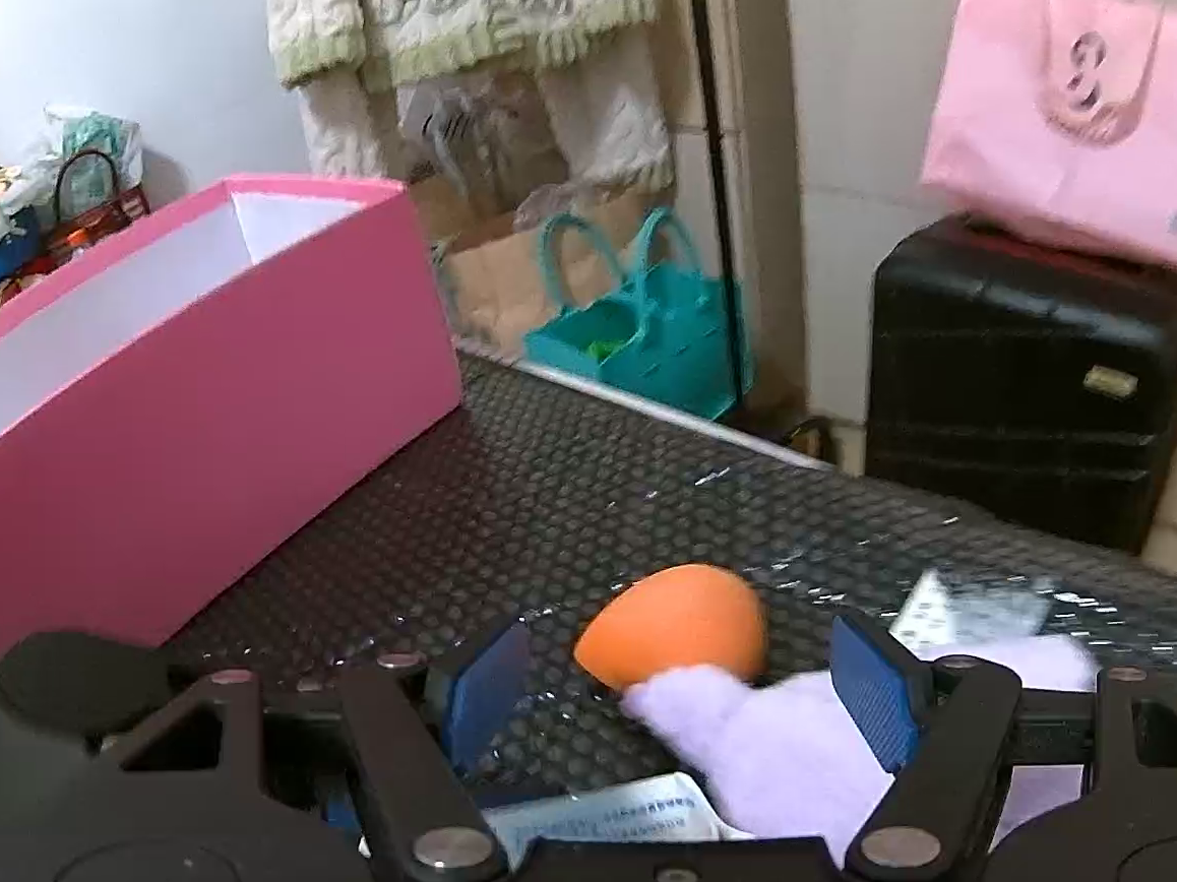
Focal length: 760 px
> I need the length of the orange egg-shaped sponge. Roughly is fine.
5 centimetres
> Could you check which is nearer to the camera, the black suitcase or the lilac plush toy?
the lilac plush toy
